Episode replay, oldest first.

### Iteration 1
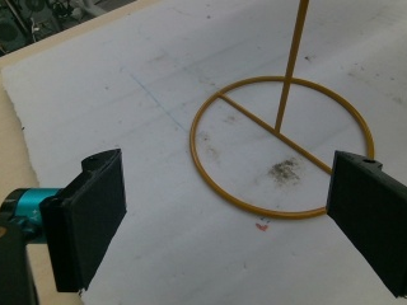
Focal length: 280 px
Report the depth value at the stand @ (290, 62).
19.8 cm
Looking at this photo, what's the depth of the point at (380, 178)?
7.8 cm
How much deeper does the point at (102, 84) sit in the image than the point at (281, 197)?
10.5 cm

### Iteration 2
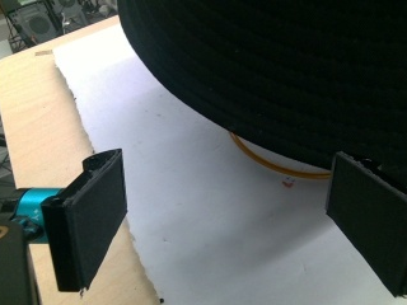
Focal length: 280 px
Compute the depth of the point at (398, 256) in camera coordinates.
7.1 cm
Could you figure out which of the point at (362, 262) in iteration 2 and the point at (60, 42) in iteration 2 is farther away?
The point at (60, 42) in iteration 2
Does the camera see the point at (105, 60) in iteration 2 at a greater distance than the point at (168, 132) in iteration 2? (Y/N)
Y
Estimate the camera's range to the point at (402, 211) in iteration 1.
6.9 cm
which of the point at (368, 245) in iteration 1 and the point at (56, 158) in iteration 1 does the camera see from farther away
The point at (56, 158) in iteration 1
